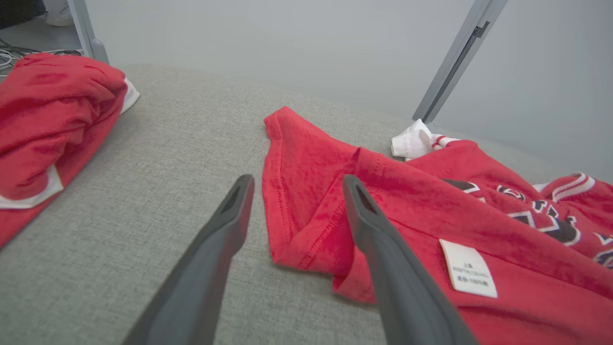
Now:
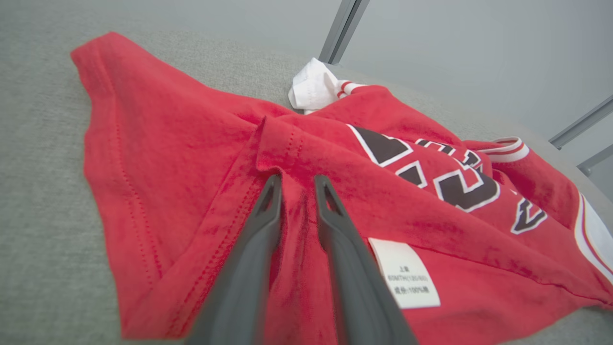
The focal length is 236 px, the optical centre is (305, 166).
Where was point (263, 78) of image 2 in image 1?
[380, 137]
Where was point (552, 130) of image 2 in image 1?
out of view
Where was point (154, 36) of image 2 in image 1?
[304, 105]
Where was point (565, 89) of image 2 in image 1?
out of view
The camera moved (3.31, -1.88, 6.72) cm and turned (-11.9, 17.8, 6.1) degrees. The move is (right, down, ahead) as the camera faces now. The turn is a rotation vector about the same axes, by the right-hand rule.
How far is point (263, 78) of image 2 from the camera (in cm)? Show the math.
Match in image 1: (380, 137)
Lens distortion: small
Without the rotation = (380, 137) rotated by (11.9, -17.8, -6.1) degrees = (300, 83)
Shift in x = 300 - 263 = 37 px
Pixels from centre = 300 - 305 = -5 px
Depth = (focal length * move right - pixels from centre * move ahead) / shift = (236 * 3.31 - (-5) * 6.72) / 37 = (781.16 - (-33.6)) / 37 = 814.76 / 37 = 22.0 cm
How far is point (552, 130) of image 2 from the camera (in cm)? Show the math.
Match in image 1: out of view, so can't triangulate
Estimated depth ≈ 90.4 cm
